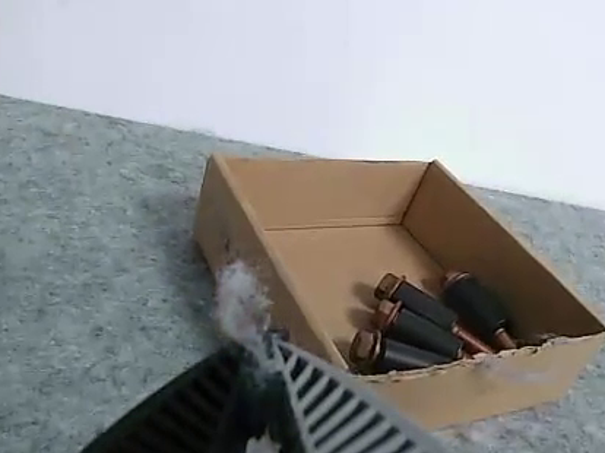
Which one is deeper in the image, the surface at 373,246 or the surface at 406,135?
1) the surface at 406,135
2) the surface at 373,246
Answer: 1) the surface at 406,135
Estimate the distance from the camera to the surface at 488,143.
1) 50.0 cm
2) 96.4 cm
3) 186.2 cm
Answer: 1) 50.0 cm
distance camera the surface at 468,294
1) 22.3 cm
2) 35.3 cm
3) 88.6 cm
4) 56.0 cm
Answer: 2) 35.3 cm
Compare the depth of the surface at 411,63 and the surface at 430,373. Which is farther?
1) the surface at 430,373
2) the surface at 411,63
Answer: 2) the surface at 411,63
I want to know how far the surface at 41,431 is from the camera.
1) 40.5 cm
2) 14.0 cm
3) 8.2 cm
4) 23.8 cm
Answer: 4) 23.8 cm
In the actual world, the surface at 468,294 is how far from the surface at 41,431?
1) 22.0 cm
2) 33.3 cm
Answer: 1) 22.0 cm
